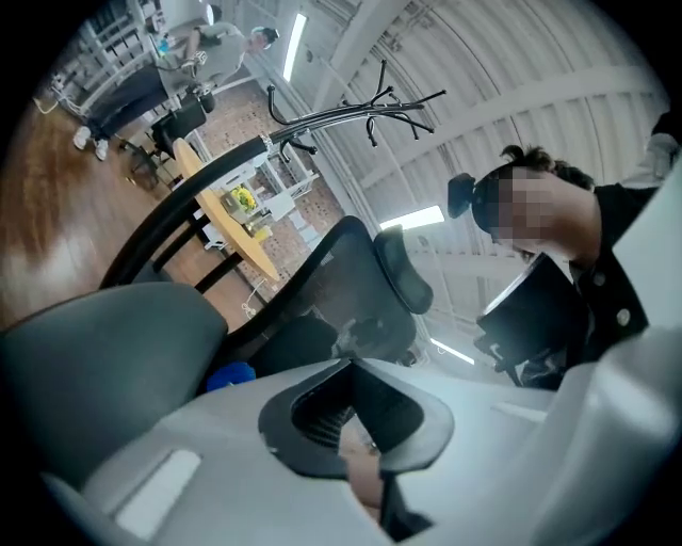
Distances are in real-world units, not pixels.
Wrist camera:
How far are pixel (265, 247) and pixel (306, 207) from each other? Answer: Approx. 0.916 m.
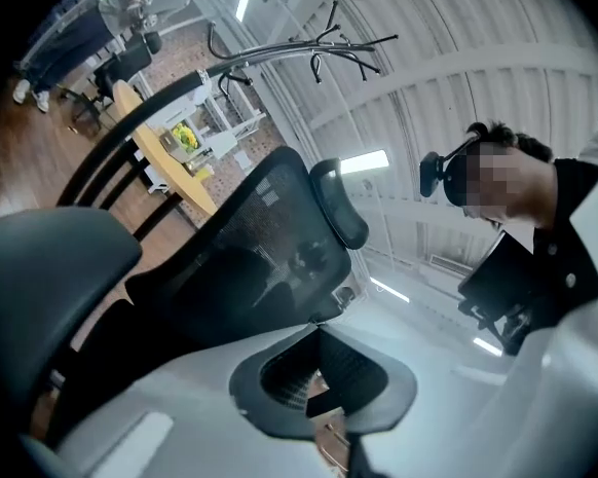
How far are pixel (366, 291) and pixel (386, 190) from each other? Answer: Approx. 2.917 m.
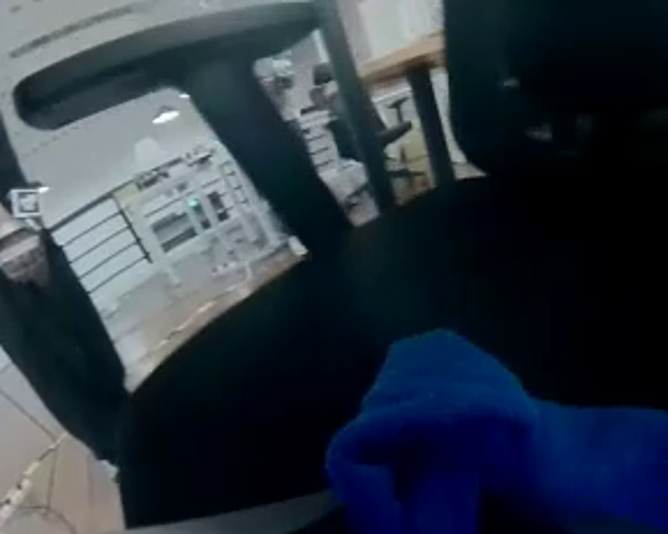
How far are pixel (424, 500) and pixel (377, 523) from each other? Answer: Approx. 0.013 m.
